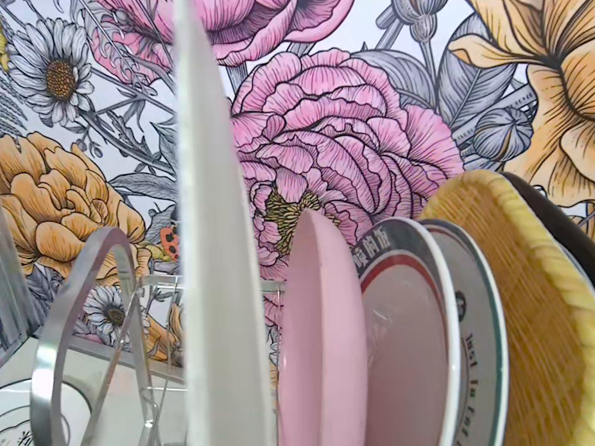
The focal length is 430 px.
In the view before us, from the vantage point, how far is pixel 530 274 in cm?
22.6

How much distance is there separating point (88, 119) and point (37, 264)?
0.916 ft

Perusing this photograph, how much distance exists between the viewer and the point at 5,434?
548 millimetres

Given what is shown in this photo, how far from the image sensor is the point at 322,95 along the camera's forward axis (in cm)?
46.3

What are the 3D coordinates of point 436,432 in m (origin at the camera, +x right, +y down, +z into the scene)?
(0.065, 0.093, 0.203)

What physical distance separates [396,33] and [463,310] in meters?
0.29

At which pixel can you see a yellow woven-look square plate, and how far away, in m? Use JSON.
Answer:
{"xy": [542, 337], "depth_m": 0.210}

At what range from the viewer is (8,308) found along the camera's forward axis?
0.68 metres

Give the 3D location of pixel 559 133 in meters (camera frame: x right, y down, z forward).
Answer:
(0.243, -0.075, 0.436)

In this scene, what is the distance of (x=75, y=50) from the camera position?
493 mm

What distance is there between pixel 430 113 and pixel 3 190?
1.948 feet

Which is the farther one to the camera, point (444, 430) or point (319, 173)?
point (319, 173)

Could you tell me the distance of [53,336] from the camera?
219 mm

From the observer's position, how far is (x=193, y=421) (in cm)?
5.7

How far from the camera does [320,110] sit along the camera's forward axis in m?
0.47

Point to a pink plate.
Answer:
(321,375)

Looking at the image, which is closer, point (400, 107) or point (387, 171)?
point (400, 107)

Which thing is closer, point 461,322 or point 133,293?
point 461,322

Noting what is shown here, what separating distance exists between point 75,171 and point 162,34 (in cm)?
22.4
